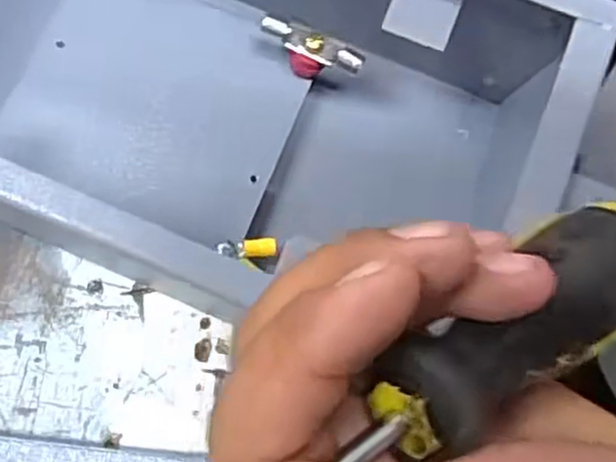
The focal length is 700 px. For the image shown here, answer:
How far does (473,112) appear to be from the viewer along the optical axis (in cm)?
35.5

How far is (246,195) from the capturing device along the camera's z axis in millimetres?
315

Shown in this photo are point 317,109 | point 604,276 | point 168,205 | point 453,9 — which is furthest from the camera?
point 317,109

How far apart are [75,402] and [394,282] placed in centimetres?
21.0

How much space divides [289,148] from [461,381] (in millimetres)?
182

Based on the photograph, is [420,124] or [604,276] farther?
[420,124]

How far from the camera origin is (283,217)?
0.31 meters

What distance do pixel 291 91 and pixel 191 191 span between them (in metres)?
0.07

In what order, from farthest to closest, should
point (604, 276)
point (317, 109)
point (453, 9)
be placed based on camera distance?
point (317, 109) → point (453, 9) → point (604, 276)

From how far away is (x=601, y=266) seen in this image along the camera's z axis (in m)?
0.20

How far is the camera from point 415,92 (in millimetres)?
355

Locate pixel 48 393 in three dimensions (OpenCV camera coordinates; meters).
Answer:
(-0.115, 0.072, 0.302)

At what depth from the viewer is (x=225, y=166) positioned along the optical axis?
317 millimetres

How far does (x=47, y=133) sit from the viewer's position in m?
0.31

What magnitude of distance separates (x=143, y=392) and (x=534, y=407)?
17.4 cm

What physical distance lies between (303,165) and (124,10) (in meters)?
0.11

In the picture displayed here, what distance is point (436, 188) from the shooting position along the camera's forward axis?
1.087 ft

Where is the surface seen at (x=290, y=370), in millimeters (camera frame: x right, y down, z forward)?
(-4, 27, 141)

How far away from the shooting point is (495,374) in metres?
0.17

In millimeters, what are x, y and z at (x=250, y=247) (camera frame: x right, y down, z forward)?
(-26, 7, 308)

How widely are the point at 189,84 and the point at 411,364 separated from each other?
20.1 centimetres

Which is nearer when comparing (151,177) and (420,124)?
(151,177)

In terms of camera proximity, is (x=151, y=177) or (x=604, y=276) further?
(x=151, y=177)
